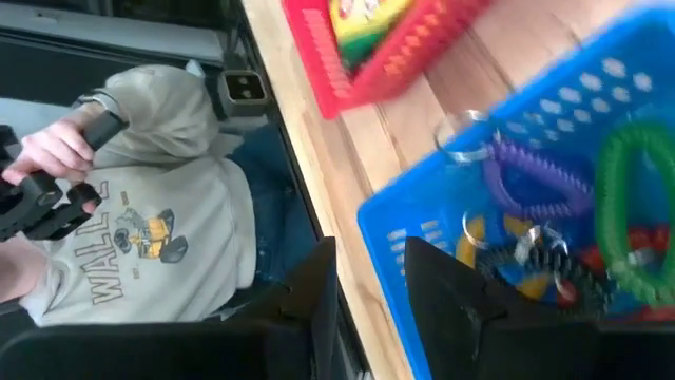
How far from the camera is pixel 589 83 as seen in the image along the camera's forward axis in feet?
0.37

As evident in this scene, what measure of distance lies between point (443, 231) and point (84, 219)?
1.658 ft

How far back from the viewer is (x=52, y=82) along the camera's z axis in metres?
2.02

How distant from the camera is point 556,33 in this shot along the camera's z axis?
6.13 inches

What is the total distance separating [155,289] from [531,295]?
64.8 cm

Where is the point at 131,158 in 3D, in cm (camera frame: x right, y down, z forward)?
(-42.5, -6.6, 67.4)

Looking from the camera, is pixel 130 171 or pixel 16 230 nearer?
pixel 16 230

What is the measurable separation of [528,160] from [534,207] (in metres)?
0.03

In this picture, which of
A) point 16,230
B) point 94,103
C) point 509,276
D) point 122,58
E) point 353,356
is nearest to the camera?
point 509,276

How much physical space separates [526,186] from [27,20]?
3052 mm

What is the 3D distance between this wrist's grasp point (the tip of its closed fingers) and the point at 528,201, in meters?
0.09

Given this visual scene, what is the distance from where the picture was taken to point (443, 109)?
0.693ft

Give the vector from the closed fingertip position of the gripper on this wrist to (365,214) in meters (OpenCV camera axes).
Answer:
(0.001, -0.006, 0.086)

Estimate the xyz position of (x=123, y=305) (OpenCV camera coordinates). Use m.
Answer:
(-0.387, 0.197, 0.593)

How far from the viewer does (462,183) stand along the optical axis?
0.574 feet

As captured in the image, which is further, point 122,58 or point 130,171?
point 122,58

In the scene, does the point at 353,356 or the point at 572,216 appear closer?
the point at 572,216

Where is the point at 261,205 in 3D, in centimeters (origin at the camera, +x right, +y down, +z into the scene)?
(-20.8, 3.2, 84.5)

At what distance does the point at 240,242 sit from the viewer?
788mm

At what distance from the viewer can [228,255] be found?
0.76 meters

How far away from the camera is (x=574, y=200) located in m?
0.14

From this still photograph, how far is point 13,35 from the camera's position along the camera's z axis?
196.2cm

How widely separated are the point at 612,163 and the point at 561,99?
0.130ft

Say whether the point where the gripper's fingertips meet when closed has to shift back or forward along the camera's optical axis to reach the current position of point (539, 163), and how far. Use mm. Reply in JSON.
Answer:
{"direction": "forward", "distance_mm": 27}

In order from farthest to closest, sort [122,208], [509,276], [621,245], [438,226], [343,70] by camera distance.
[122,208], [343,70], [438,226], [509,276], [621,245]

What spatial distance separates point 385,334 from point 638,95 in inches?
9.29

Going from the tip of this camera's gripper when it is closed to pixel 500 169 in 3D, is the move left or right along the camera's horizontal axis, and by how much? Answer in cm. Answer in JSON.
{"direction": "right", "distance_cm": 5.5}
